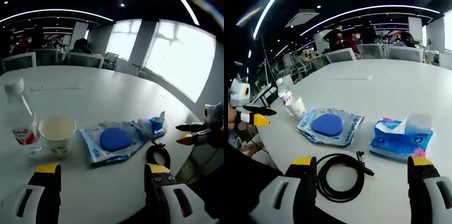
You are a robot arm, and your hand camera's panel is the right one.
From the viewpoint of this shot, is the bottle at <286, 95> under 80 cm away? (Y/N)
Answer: Y
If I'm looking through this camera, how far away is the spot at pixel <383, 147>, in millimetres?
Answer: Looks like 191 mm.
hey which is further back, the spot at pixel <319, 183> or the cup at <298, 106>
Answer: I think the cup at <298, 106>.
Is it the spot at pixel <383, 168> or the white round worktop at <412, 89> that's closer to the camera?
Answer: The spot at pixel <383, 168>.
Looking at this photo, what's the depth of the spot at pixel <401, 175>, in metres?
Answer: Roughly 0.147 m.
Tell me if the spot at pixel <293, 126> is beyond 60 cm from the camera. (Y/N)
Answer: N
